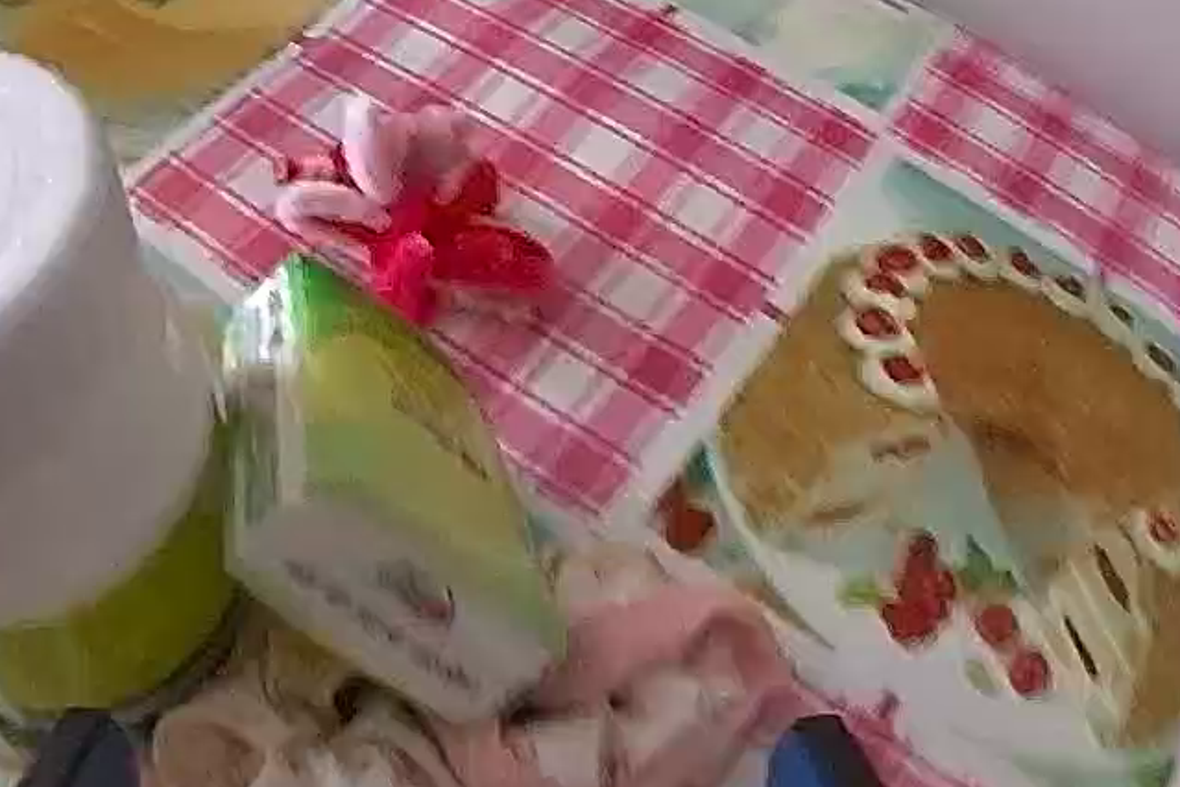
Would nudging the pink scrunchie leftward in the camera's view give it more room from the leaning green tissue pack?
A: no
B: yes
A
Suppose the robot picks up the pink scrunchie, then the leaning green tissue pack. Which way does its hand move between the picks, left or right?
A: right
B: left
B
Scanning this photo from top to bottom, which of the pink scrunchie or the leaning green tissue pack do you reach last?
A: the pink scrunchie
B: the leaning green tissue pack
A
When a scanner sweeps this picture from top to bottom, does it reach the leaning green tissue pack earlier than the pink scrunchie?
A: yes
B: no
A
